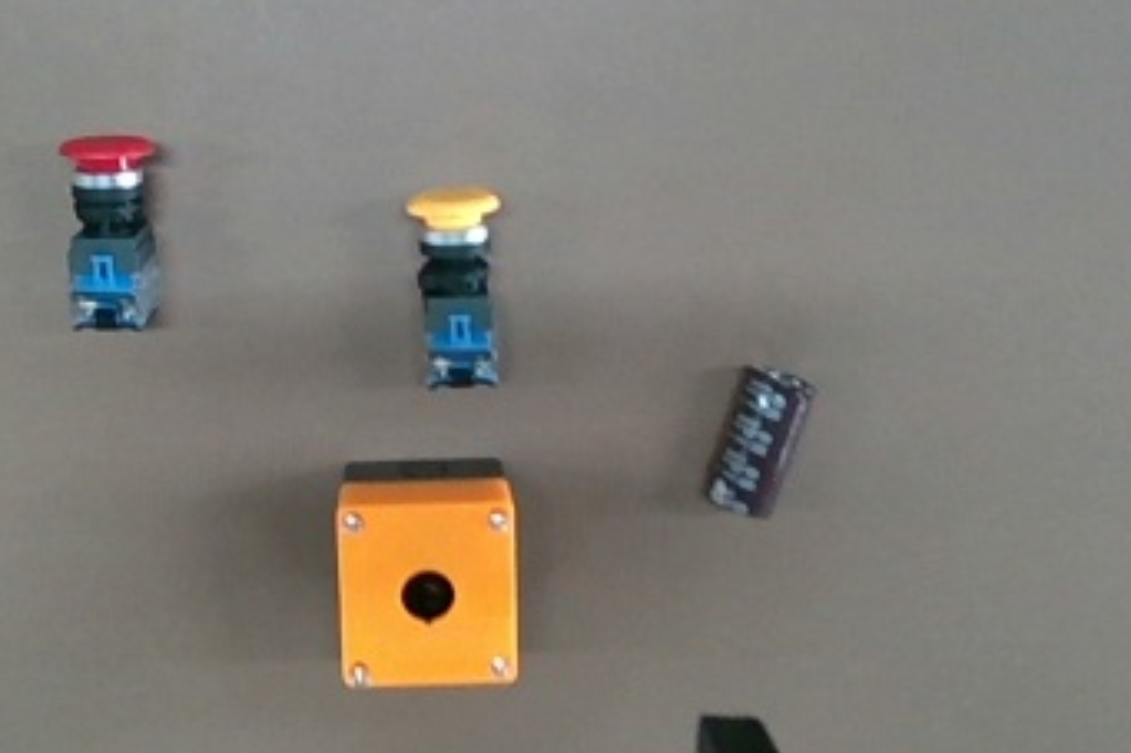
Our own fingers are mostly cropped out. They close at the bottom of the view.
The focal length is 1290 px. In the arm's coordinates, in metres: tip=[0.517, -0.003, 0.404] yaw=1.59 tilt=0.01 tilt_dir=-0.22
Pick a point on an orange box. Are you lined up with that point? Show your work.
Orange box: at (426, 532)
Going straight down, the gripper lands at: (385, 300)
Offset right in the image ≈ 0.016 m
Offset up in the image ≈ -0.085 m
Image right, in the arm's axes = (cos(yaw), sin(yaw)) = (cos(1.59), sin(1.59)) = (-0.019, 1.000)
Image up, in the arm's axes = (-sin(yaw), cos(yaw)) = (-1.000, -0.019)
Move = offset right · image right + offset up · image up = 0.016 · (-0.019, 1.000) + (-0.085) · (-1.000, -0.019) = (0.085, 0.018) m
New position = tip + move = (0.517, -0.003) + (0.085, 0.018) = (0.602, 0.015) m
Distance to move = √(0.085² + 0.018²) = 0.087 m
Lined up (within 0.02 m)? 0.087 ≥ 0.02, so no
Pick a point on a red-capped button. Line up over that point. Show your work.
Red-capped button: at (101, 157)
Going straight down, the gripper lands at: (385, 300)
Offset right in the image ≈ -0.113 m
Offset up in the image ≈ 0.065 m
Image right, in the arm's axes = (cos(yaw), sin(yaw)) = (cos(1.59), sin(1.59)) = (-0.019, 1.000)
Image up, in the arm's axes = (-sin(yaw), cos(yaw)) = (-1.000, -0.019)
Move = offset right · image right + offset up · image up = -0.113 · (-0.019, 1.000) + 0.065 · (-1.000, -0.019) = (-0.063, -0.114) m
New position = tip + move = (0.517, -0.003) + (-0.063, -0.114) = (0.454, -0.117) m
Distance to move = √((-0.063)² + (-0.114)²) = 0.130 m
Lined up already (within 0.02 m)? 0.130 ≥ 0.02, so no
